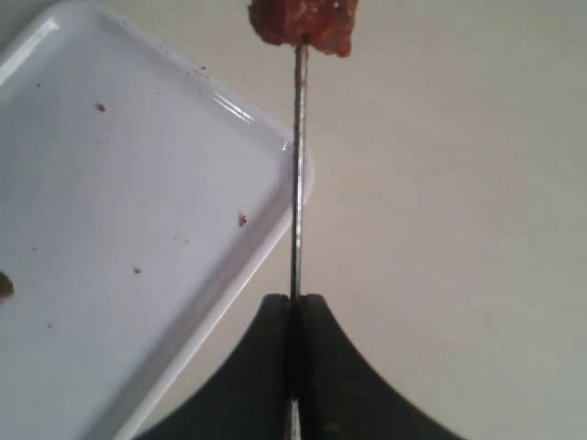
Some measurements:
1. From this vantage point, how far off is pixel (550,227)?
235 mm
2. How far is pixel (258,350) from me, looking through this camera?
87 mm
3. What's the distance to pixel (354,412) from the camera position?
67 mm
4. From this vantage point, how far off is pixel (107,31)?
272 mm
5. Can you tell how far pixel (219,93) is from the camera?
256 mm
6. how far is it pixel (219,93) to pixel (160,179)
58 mm
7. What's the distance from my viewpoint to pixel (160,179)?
250 mm
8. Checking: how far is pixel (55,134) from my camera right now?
258 mm
